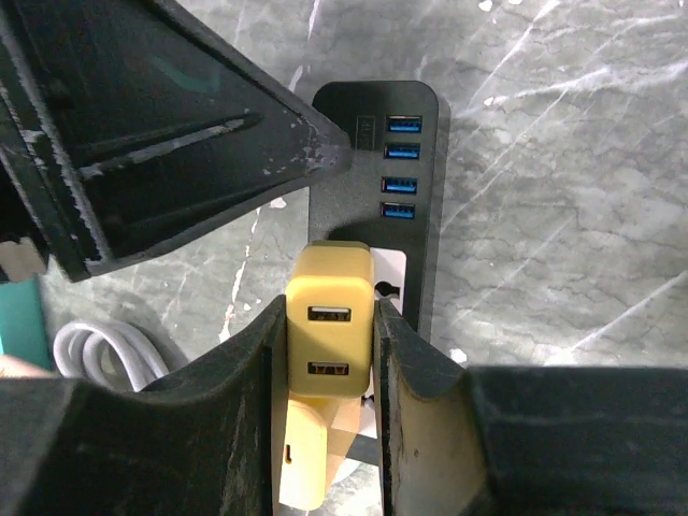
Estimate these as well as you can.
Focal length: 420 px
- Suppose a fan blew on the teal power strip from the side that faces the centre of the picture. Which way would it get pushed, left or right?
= left
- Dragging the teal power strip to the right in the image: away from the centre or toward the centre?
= toward the centre
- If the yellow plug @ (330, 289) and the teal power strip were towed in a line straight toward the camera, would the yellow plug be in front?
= yes
